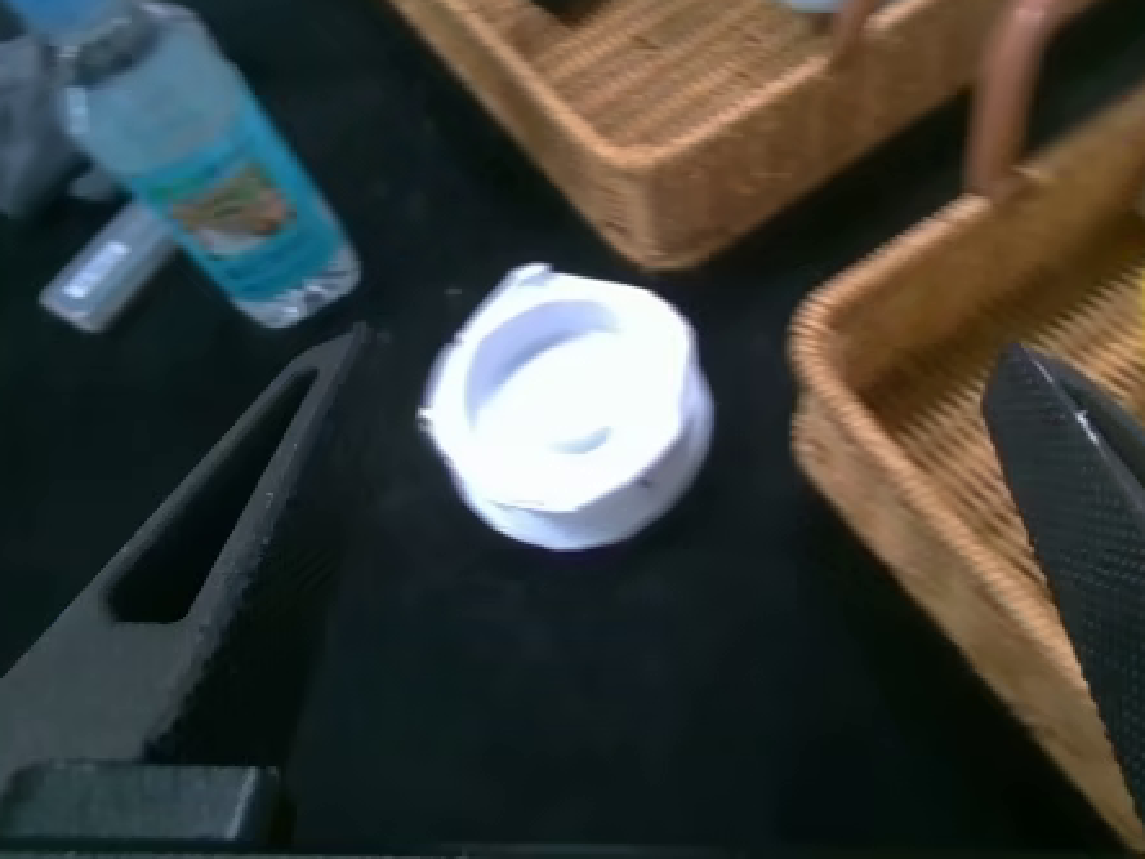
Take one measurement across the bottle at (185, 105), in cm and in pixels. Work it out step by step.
Actual size ≈ 5.8 cm
Endpoints: (104, 168), (233, 69)
Size in the image = √((233 − 104)² + (168 − 69)²) = 163 px
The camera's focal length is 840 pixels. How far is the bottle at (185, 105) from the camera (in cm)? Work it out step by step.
Depth = focal length × actual size / size in the image = 840 × 5.8 / 163 = 29.9 cm
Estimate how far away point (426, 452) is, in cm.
34.3
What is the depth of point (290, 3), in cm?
52.7
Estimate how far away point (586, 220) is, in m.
0.39
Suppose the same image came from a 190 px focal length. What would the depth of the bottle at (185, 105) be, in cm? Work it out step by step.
Depth = focal length × actual size / size in the image = 190 × 5.8 / 163 = 6.8 cm
